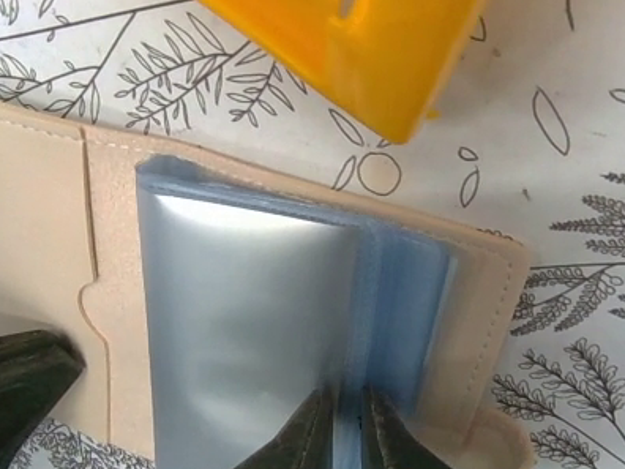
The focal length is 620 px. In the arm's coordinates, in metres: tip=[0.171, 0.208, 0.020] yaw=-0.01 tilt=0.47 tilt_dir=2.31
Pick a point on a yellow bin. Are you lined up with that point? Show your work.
Yellow bin: at (370, 16)
Where the gripper would land: (347, 399)
Gap right in the image ≈ 0.018 m
Gap up in the image ≈ 0.087 m
Image right, in the arm's axes = (cos(yaw), sin(yaw)) = (cos(-0.01), sin(-0.01)) = (1.000, -0.010)
Image up, in the arm's axes = (-sin(yaw), cos(yaw)) = (0.010, 1.000)
Move = gap right × image right + gap up × image up = 0.018 × (1.000, -0.010) + 0.087 × (0.010, 1.000) = (0.019, 0.087) m
New position = tip + move = (0.171, 0.208) + (0.019, 0.087) = (0.190, 0.295) m
Length of the move = √(0.019² + 0.087²) = 0.089 m
Lined up (within 0.02 m)? 0.089 ≥ 0.02, so no
